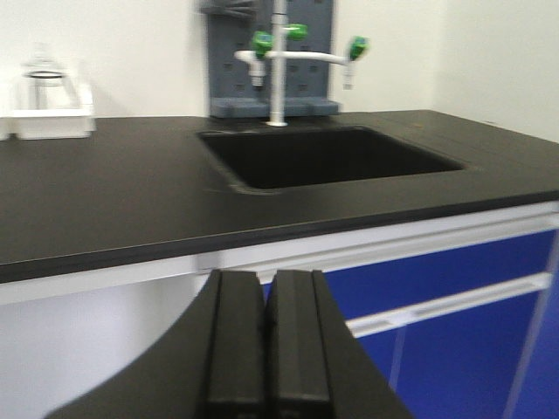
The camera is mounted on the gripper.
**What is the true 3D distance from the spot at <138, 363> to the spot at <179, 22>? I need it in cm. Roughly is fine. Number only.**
119

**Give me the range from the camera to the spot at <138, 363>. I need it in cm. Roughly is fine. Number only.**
8

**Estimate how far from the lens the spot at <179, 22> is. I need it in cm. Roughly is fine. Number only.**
115

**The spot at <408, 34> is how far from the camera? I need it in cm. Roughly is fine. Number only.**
143

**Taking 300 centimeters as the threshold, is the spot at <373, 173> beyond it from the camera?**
No

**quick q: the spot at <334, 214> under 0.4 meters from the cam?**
No

